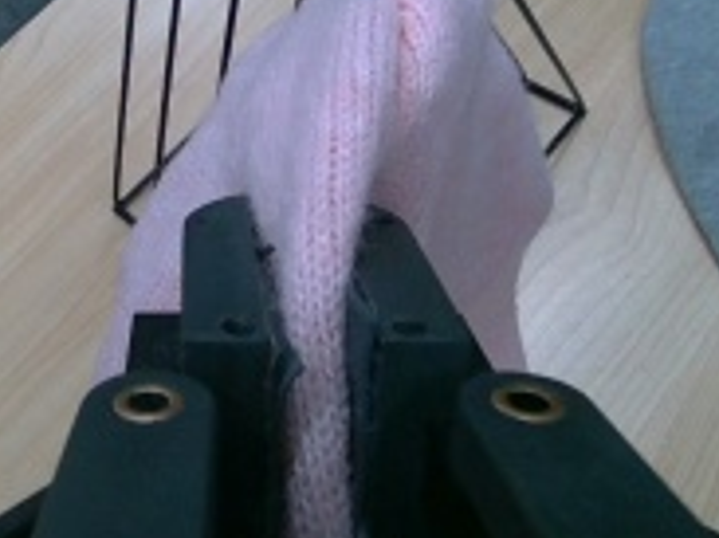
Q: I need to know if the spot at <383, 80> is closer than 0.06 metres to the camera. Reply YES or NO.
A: NO
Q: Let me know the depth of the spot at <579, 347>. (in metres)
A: ~0.395 metres
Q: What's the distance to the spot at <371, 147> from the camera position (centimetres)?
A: ~9.8 centimetres
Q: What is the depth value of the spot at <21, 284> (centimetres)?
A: ~42.7 centimetres
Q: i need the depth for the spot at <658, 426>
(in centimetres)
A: ~37.8 centimetres
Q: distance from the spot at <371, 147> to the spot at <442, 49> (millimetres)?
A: ~19 millimetres
